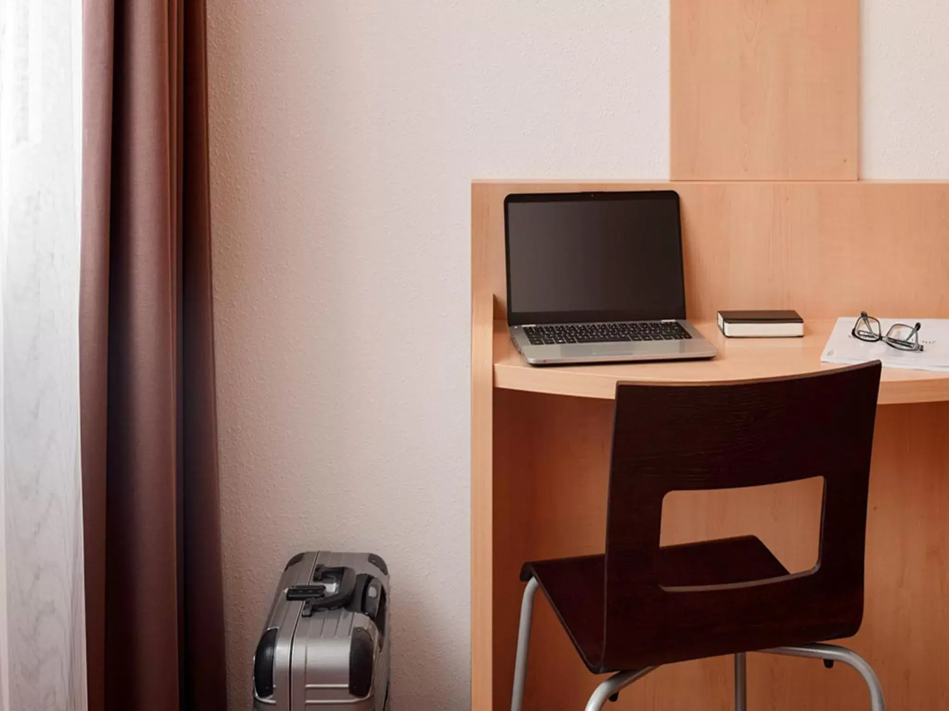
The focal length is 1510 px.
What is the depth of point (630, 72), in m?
2.777
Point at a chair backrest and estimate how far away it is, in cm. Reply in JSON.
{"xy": [737, 459], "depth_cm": 209.5}
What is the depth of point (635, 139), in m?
2.793
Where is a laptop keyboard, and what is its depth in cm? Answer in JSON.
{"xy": [605, 333], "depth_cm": 258.4}
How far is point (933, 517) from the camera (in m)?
2.806
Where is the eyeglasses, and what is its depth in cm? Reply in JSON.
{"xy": [892, 336], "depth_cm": 256.7}
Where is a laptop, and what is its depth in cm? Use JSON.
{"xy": [597, 278], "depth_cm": 270.8}
